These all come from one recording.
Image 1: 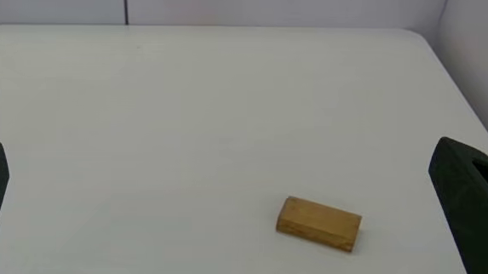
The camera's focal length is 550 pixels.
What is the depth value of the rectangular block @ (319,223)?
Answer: Its depth is about 16.7 in.
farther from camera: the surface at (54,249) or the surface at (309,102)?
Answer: The surface at (309,102), by depth.
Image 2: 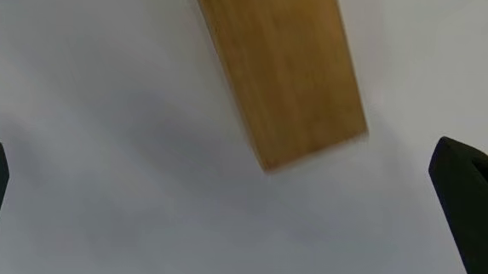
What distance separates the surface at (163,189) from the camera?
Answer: Approximately 9.5 in.
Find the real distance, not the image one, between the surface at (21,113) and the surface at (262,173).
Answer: Around 4.2 in, point to point.
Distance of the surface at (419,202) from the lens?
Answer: Its depth is about 10.7 in.
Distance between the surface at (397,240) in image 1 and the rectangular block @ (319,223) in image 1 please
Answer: 2.5 in
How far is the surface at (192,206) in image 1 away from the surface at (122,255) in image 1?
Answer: I get 3.0 in.
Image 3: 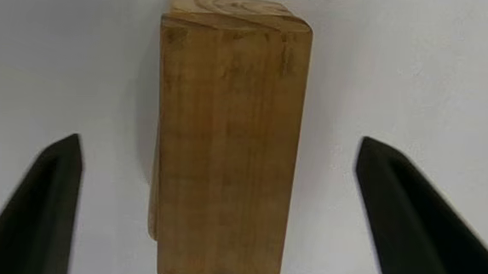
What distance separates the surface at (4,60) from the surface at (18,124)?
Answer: That's roughly 1.1 in.
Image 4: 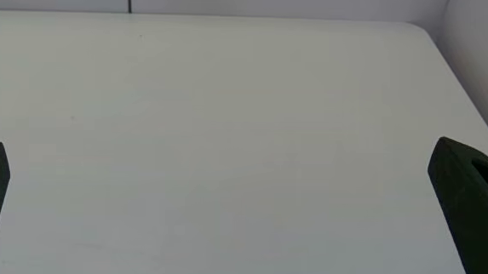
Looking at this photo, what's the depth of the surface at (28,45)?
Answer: Maybe 25.1 in.
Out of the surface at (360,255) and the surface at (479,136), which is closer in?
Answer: The surface at (360,255), it seems.
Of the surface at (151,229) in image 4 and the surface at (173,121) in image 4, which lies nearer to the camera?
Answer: The surface at (151,229) in image 4, by the look of it.
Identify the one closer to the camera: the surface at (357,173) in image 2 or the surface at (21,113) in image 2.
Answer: The closer one is the surface at (21,113) in image 2.
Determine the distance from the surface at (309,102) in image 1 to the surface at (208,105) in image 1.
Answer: About 4.1 in, straight-line.
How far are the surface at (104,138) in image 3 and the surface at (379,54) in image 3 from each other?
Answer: It comes to 4.6 in.
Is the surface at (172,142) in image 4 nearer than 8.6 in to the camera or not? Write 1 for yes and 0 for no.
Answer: 0
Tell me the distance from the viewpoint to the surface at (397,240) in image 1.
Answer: The camera is 17.1 in from the surface at (397,240) in image 1.
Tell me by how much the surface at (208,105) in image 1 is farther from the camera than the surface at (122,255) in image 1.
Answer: It's 7.0 in deeper.
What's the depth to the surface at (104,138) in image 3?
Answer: About 9.0 in.
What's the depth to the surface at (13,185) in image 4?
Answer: Looks like 17.4 in.
